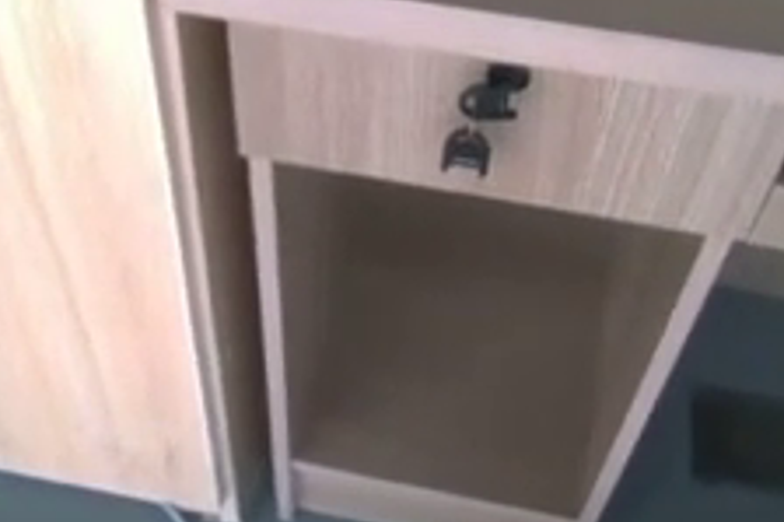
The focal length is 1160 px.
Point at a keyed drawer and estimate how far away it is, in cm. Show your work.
Pixel: (586, 145)
Edge pixels: (237, 88), (773, 175)
Size in pixels = sqrt((773 - 237)^2 + (175 - 88)^2) = 543 px
Real size: about 29.1 cm
Distance from the camera = focal length * real size / size in pixels = 1160 * 29.1 / 543 = 62.2 cm
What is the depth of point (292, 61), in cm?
61.3
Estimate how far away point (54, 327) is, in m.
0.874
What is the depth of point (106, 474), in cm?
107.1
